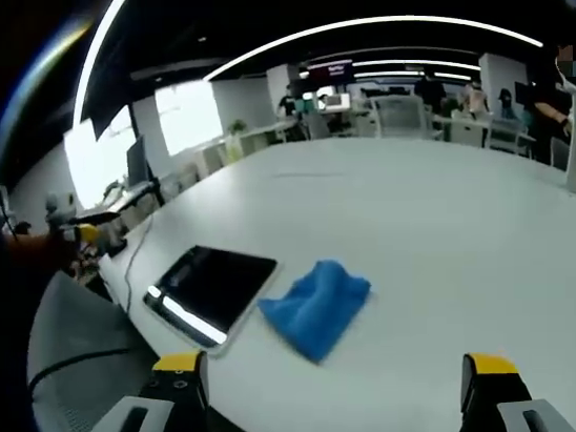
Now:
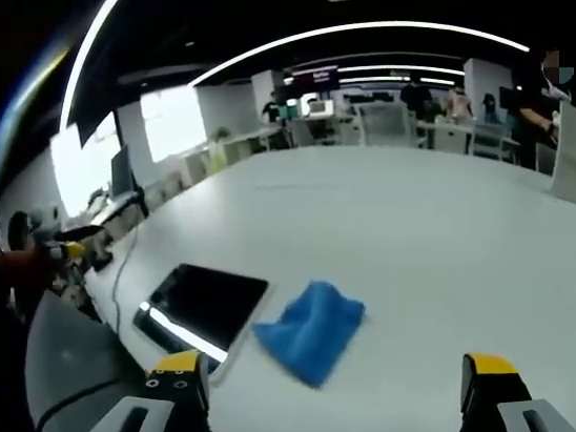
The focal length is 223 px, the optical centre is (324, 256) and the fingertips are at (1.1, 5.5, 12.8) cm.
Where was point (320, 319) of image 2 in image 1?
[325, 296]
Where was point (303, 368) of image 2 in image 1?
[305, 342]
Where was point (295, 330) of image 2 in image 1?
[300, 305]
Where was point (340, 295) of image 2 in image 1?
[346, 274]
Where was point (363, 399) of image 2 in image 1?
[364, 378]
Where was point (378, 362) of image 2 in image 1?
[382, 340]
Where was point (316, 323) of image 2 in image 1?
[321, 299]
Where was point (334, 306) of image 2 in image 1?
[340, 283]
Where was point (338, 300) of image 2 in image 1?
[345, 277]
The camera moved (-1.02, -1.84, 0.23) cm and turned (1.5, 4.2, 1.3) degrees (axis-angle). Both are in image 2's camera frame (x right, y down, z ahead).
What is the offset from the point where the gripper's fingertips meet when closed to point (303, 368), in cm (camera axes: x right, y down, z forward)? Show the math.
In image 1: (305, 342)
Lens distortion: too large to triangulate
Estimated depth ≈ 18.4 cm
Right of the camera ≈ -2.0 cm
Down from the camera ≈ 10.3 cm
Offset = (right, down, depth) − fingertips = (-2.0, 10.3, 18.4) − (1.1, 5.5, 12.8) = (-3.1, 4.8, 5.6) cm
Is that point where the fingertips would close? no
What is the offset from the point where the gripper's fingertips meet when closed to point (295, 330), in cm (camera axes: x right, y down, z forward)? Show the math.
In image 1: (300, 305)
Lens distortion: too large to triangulate
Estimated depth ≈ 21.6 cm
Right of the camera ≈ -2.9 cm
Down from the camera ≈ 7.6 cm
Offset = (right, down, depth) − fingertips = (-2.9, 7.6, 21.6) − (1.1, 5.5, 12.8) = (-4.0, 2.1, 8.8) cm
Is that point where the fingertips would close? no
